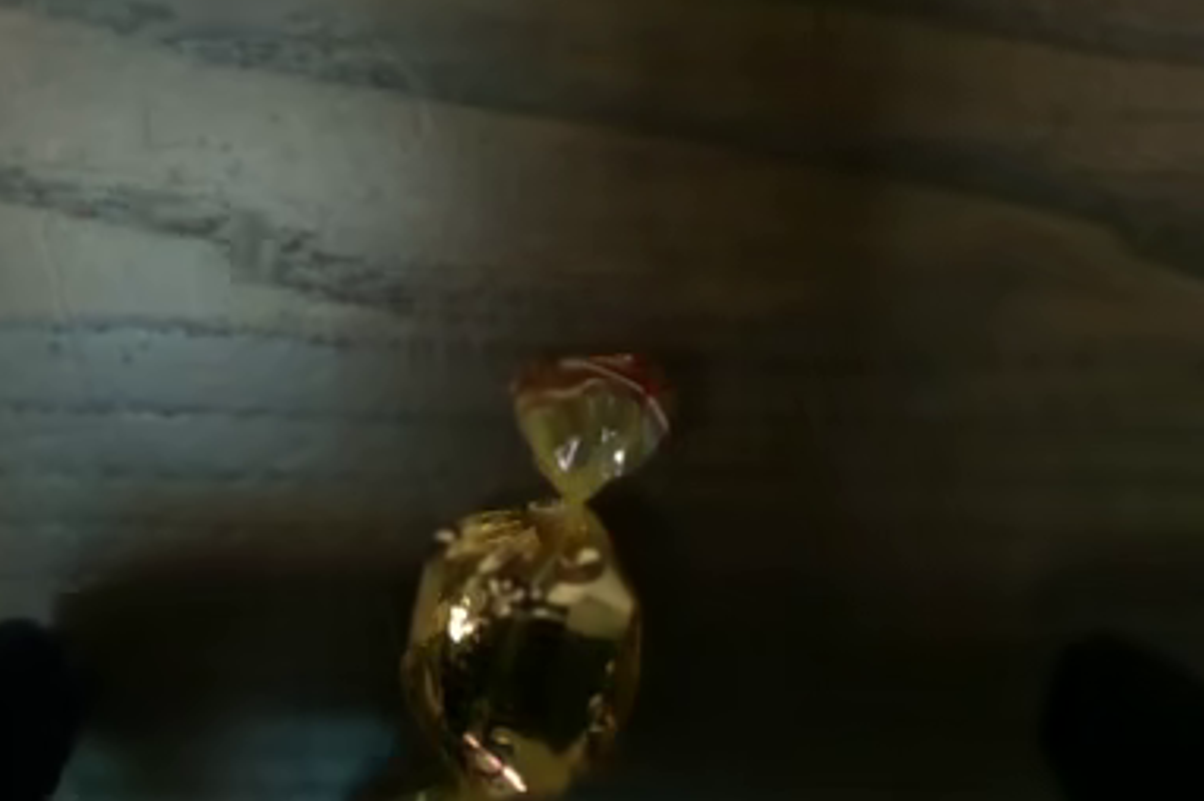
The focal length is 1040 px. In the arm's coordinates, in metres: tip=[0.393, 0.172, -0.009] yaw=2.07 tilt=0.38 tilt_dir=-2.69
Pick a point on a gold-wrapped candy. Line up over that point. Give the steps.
Gold-wrapped candy: pixel (524, 635)
Where the gripper would land: (580, 629)
Error right in the image ~ -0.005 m
Error up in the image ~ 0.003 m
Image right, in the arm's axes = (cos(yaw), sin(yaw)) = (cos(2.07), sin(2.07)) = (-0.479, 0.878)
Image up, in the arm's axes = (-sin(yaw), cos(yaw)) = (-0.878, -0.479)
Move = error right * image right + error up * image up = -0.005 * (-0.479, 0.878) + 0.003 * (-0.878, -0.479) = (0.000, -0.006) m
New position = tip + move = (0.393, 0.172) + (0.000, -0.006) = (0.393, 0.166) m
Distance to move = sqrt(0.000**2 + (-0.006)**2) = 0.006 m
Lined up already (within 0.02 m)? 0.006 < 0.02, so yes
